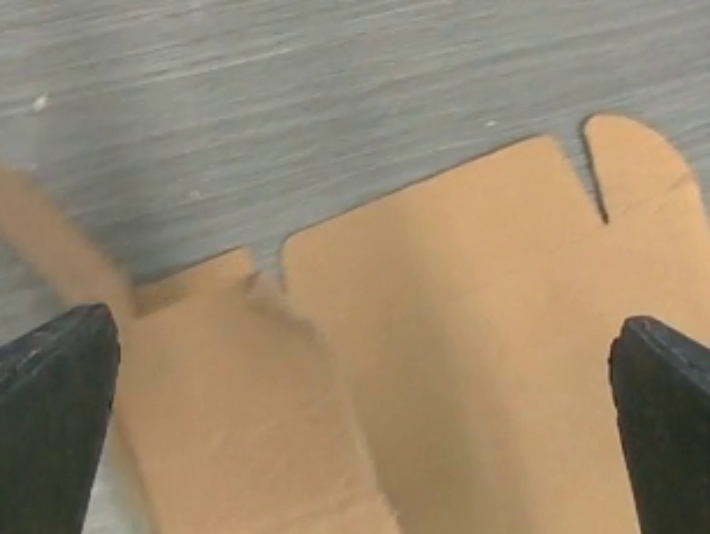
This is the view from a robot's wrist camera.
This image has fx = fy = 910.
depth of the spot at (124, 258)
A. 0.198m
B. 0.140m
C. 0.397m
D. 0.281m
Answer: C
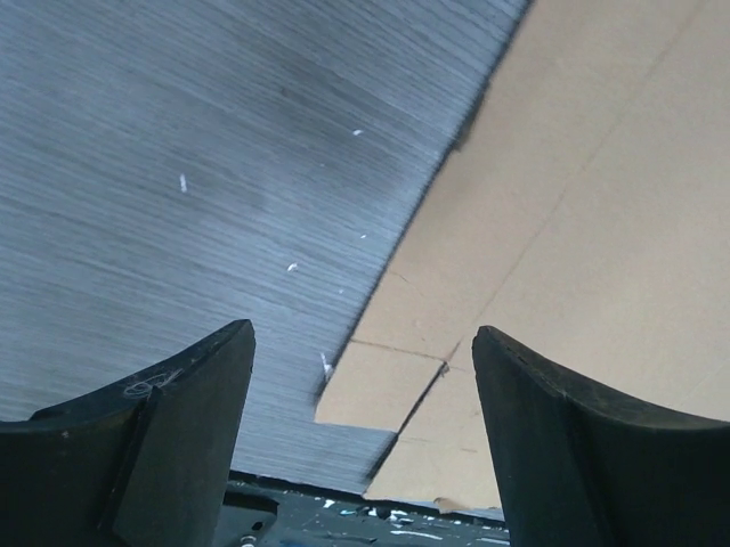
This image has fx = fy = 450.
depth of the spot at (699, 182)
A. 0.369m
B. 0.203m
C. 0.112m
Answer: B
